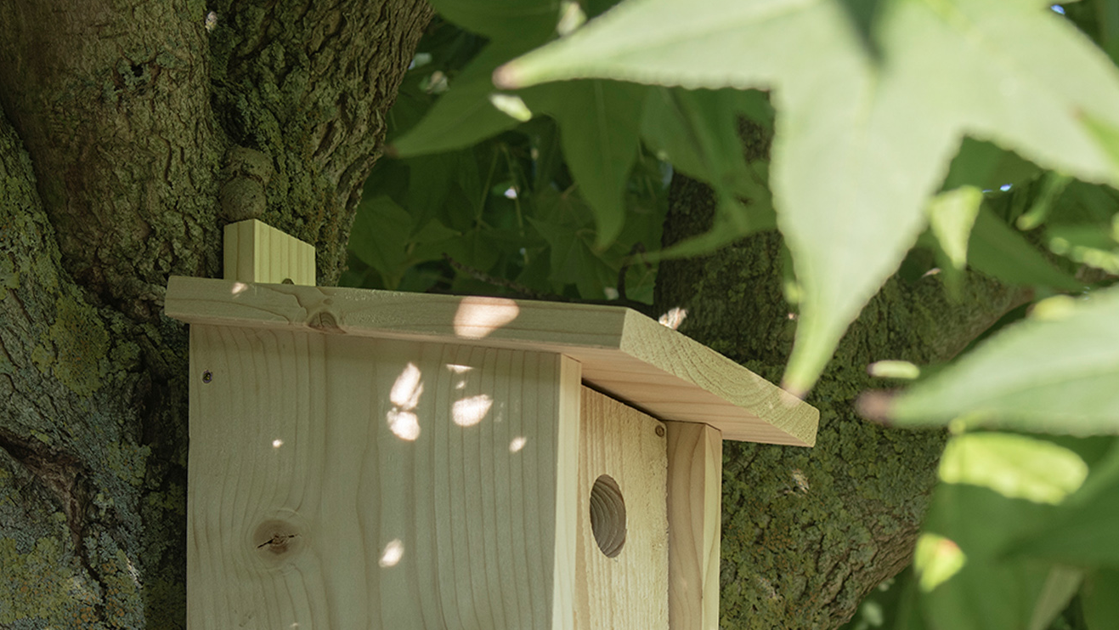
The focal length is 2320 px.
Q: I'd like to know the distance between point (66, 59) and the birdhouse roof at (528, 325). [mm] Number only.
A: 199
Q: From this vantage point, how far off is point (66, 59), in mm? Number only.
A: 862
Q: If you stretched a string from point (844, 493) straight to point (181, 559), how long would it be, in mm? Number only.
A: 315
